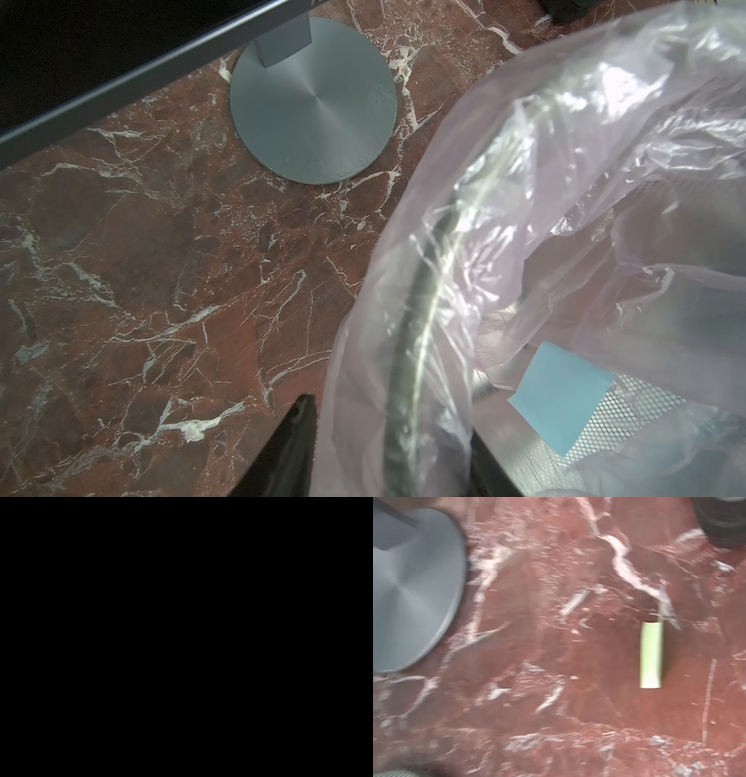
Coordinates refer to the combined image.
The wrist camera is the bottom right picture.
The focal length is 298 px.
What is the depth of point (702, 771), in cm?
21.6
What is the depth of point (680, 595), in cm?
25.0
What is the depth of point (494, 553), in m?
0.34
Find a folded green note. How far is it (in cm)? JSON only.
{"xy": [651, 654], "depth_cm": 22.8}
